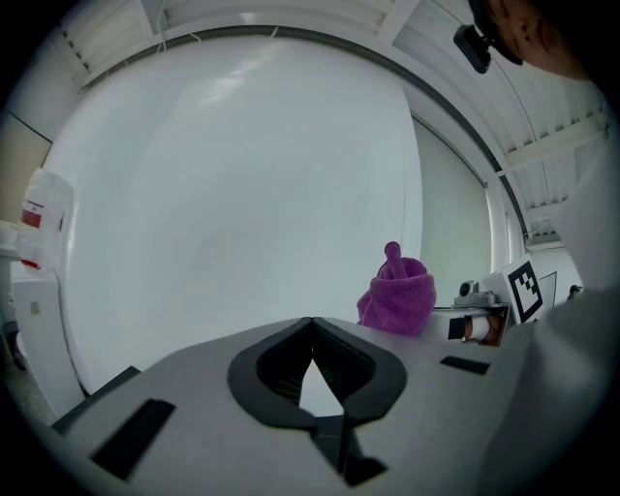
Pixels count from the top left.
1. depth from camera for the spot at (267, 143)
38 cm
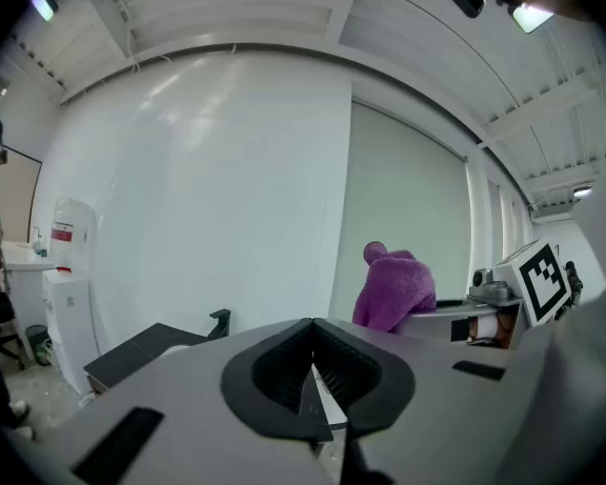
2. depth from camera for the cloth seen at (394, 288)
12 cm
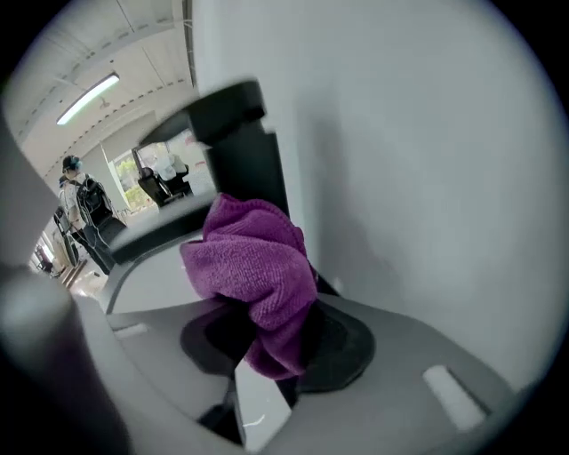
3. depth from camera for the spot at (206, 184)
105 cm
